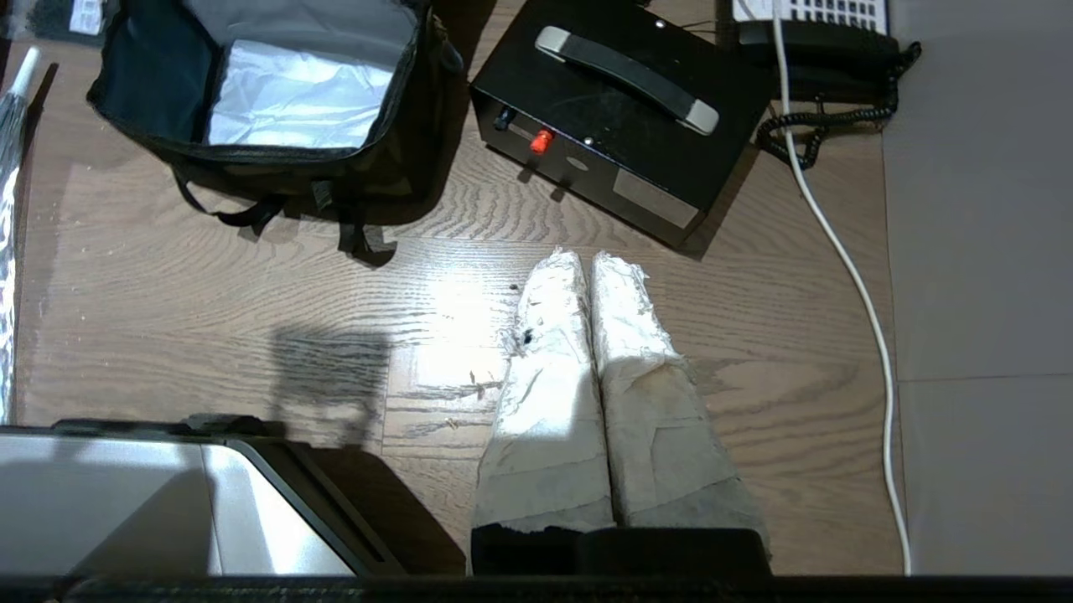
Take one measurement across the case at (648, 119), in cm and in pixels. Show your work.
True size ≈ 27.7 cm
Edges: (502, 38), (735, 167)
Size in pixels = √((735 - 502)² + (167 - 38)²) = 266 px
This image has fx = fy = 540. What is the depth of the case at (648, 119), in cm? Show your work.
Depth = focal length · true size / size in pixels = 540 · 27.7 / 266 = 56.2 cm
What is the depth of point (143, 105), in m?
0.585
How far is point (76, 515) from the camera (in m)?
0.381
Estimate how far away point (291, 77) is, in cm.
71.4
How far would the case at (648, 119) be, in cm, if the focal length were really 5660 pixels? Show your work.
Depth = focal length · true size / size in pixels = 5660 · 27.7 / 266 = 589.4 cm
